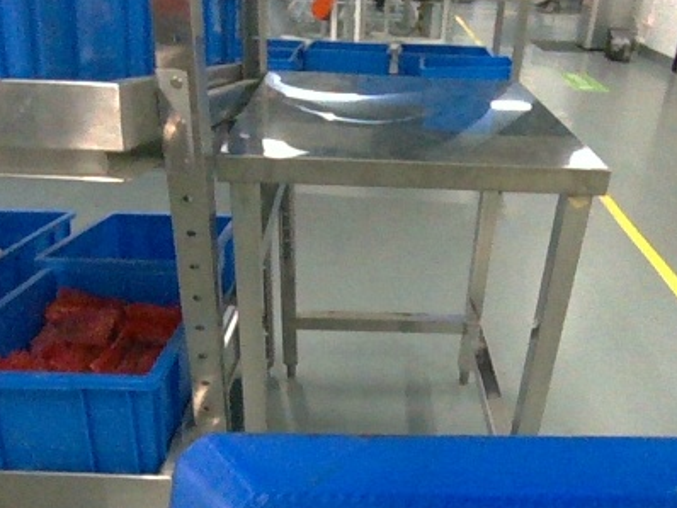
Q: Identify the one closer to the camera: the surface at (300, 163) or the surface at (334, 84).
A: the surface at (300, 163)
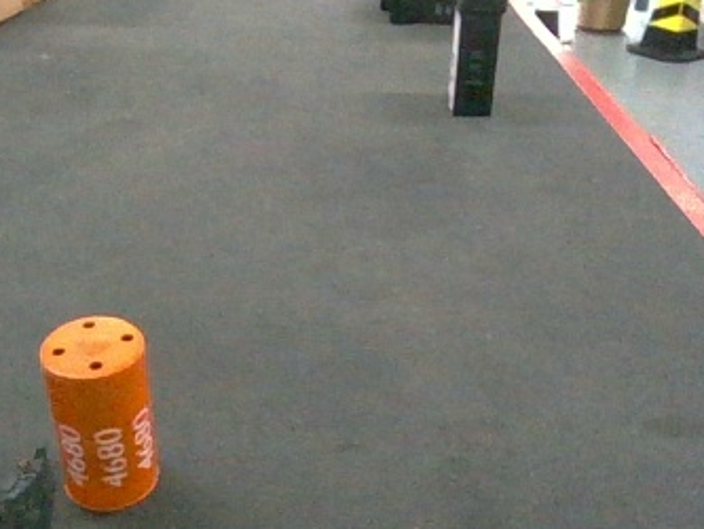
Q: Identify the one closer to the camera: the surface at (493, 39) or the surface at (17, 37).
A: the surface at (493, 39)
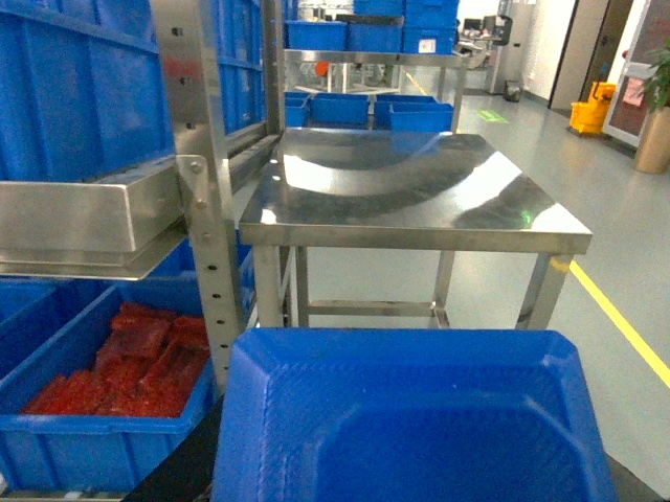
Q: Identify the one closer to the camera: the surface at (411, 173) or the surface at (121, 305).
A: the surface at (411, 173)
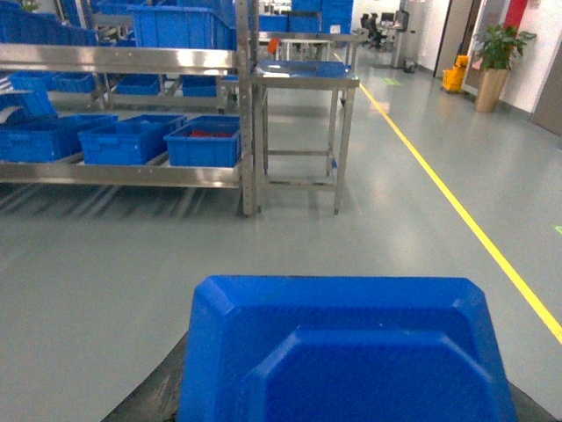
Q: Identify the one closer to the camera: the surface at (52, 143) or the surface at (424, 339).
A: the surface at (424, 339)
